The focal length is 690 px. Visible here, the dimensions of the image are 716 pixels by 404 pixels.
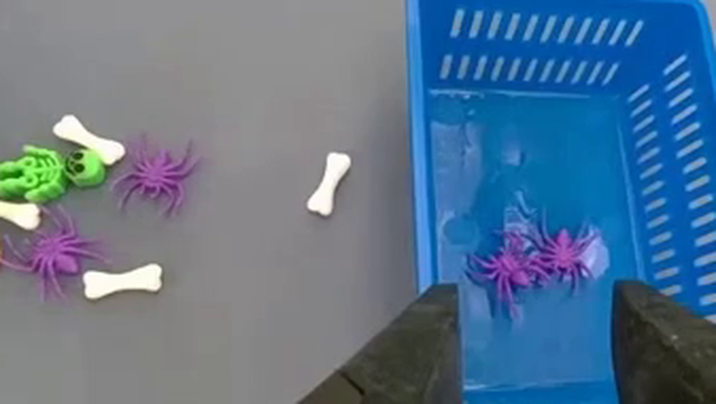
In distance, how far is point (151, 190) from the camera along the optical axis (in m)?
0.265

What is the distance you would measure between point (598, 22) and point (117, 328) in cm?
20.3

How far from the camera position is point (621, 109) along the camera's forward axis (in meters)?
0.284

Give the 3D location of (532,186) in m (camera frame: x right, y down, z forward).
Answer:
(0.071, -0.007, 0.273)

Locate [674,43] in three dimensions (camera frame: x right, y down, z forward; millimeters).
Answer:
(121, -61, 251)

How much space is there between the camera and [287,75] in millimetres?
285

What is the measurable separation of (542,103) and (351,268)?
10.7cm

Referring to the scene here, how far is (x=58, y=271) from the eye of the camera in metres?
0.255

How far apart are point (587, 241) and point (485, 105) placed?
0.070m

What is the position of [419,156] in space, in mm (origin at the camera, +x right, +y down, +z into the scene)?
(20, -14, 216)

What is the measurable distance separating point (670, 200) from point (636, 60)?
0.060 metres

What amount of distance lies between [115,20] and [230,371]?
14.4 centimetres

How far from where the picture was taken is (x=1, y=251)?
10.04 inches

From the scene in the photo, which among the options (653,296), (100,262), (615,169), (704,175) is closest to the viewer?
(653,296)

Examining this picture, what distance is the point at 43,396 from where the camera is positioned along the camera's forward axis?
0.243 m

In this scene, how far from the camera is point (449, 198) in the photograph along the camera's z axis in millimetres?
270

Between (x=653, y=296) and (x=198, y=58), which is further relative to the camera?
(x=198, y=58)

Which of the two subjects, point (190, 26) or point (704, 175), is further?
point (190, 26)

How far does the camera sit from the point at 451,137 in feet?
0.913

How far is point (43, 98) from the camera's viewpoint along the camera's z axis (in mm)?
276

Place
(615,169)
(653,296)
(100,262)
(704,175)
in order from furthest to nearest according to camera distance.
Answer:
1. (615,169)
2. (100,262)
3. (704,175)
4. (653,296)

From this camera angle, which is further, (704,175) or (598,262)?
(598,262)

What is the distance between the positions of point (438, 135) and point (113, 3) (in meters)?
0.138
